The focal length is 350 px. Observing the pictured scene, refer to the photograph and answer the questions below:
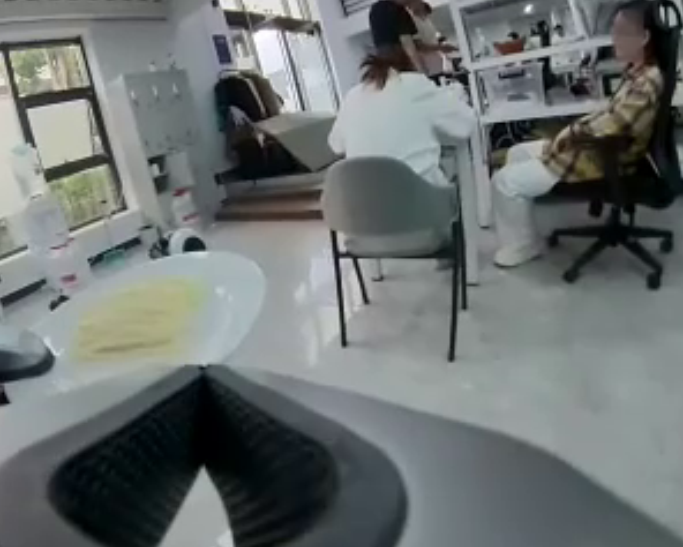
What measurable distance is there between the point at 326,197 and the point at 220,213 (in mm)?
2391

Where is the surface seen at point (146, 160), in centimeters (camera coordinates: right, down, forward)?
(-162.3, -94.1, 253.6)

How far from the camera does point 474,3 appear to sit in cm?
173.4

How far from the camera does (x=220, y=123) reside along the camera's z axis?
11.810 feet

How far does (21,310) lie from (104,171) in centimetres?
159.0

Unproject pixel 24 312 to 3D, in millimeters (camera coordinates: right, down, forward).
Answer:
(-2118, 404, 1789)

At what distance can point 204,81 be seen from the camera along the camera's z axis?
3.347 m

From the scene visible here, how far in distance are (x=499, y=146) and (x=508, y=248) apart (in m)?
1.066

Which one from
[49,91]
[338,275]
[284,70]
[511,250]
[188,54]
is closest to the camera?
[338,275]

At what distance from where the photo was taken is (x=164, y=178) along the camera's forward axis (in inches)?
108.00

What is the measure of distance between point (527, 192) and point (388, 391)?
0.935 meters

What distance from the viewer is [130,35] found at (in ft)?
8.039

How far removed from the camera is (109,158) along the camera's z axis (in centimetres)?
272.0

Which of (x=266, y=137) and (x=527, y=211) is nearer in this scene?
(x=527, y=211)

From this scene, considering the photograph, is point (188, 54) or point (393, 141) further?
point (188, 54)

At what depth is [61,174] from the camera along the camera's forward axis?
2.319 meters

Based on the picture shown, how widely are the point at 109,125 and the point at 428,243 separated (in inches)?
120.10

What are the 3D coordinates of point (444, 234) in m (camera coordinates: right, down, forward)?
(0.329, -0.117, 1.171)

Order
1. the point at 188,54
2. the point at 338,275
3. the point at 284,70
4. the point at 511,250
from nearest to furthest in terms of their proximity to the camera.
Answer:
the point at 338,275, the point at 511,250, the point at 188,54, the point at 284,70

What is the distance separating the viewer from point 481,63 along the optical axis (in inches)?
68.60

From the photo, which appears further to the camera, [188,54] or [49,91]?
[188,54]

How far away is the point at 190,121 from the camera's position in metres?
2.900

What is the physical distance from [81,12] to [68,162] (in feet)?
4.790
